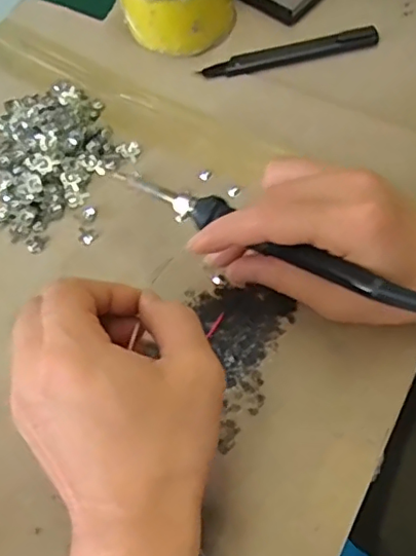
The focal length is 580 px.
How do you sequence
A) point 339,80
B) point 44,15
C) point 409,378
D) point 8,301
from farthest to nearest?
point 44,15, point 339,80, point 8,301, point 409,378

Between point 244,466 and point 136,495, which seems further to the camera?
point 244,466

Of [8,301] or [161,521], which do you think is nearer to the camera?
[161,521]

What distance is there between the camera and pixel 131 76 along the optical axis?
0.454m

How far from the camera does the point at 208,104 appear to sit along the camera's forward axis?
43.2cm

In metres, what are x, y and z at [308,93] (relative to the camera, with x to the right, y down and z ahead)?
(0.075, -0.136, 0.430)

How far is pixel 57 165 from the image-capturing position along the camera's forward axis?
413 mm

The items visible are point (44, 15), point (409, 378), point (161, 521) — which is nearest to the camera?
point (161, 521)

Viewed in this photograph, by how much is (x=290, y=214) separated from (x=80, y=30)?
282 millimetres

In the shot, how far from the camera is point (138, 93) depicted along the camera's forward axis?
1.460ft

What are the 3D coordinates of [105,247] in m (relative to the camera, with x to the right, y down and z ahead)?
(-0.066, -0.020, 0.387)

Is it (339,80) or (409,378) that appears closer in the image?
(409,378)

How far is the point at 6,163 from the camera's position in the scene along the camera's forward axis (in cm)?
41.8

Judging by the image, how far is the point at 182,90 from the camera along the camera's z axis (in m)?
0.441

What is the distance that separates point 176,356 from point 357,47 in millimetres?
313

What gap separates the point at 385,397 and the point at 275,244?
0.113 metres

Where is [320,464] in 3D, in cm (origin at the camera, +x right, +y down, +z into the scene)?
(6.2, 10.3, 31.0)

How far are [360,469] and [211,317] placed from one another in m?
0.125

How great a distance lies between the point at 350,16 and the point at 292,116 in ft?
0.346

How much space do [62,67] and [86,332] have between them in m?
0.291

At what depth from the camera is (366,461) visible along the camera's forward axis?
0.309 meters

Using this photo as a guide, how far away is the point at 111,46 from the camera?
468mm

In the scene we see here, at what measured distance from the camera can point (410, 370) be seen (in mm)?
330
